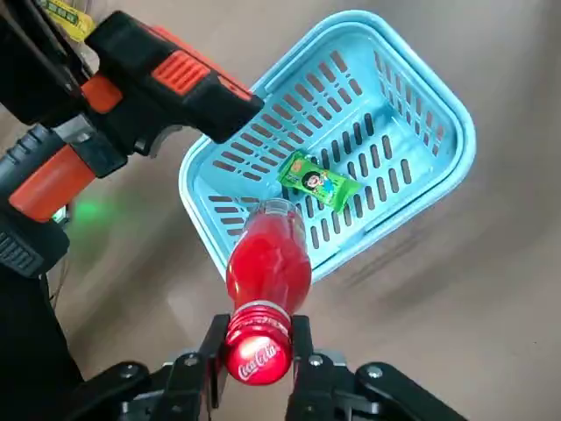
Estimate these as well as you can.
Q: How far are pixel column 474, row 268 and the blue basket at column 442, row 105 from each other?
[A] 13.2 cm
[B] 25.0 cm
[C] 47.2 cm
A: [B]
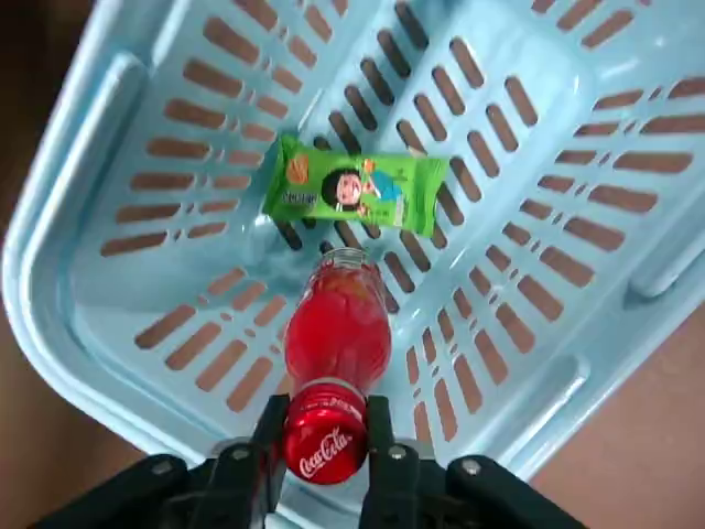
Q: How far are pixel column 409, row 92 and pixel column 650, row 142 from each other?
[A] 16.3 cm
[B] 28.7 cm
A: [A]
